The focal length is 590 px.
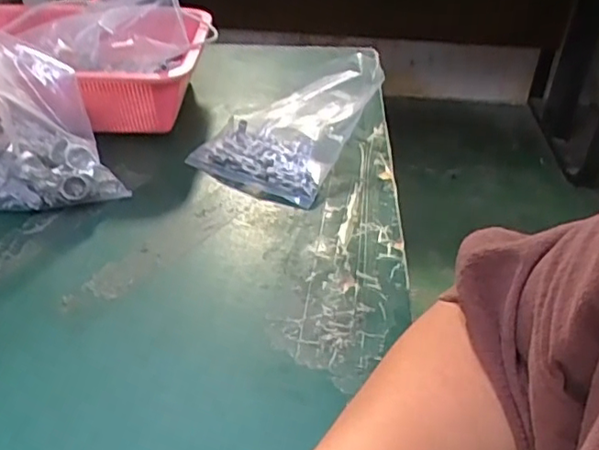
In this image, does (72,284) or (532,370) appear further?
(72,284)

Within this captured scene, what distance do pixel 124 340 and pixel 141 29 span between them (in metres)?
0.378

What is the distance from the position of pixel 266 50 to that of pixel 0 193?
1.354 ft

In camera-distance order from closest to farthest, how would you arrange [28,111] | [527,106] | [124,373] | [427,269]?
[124,373] < [28,111] < [427,269] < [527,106]

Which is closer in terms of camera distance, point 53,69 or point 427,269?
point 53,69

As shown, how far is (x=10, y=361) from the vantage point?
1.274 feet

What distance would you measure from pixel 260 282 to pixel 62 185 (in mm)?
197

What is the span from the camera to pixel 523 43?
2206mm

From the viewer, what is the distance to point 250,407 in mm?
363

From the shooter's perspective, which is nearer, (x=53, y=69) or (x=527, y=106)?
(x=53, y=69)

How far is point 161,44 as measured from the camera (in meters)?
0.614

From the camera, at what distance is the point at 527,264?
300 millimetres

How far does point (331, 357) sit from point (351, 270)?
0.287 ft

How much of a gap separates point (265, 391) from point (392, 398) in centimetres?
11.4

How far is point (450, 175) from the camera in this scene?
72.08 inches

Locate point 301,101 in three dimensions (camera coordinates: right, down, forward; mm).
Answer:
(2, -124, 599)

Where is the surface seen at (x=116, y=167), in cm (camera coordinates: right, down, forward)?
(-17.3, -5.4, 56.2)

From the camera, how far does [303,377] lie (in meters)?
0.379

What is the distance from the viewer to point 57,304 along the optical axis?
42.9 centimetres

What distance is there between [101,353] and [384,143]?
0.354 m

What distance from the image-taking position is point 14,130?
1.642ft

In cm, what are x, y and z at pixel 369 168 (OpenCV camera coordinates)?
(6.8, -5.5, 58.4)

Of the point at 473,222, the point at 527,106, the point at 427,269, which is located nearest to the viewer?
the point at 427,269
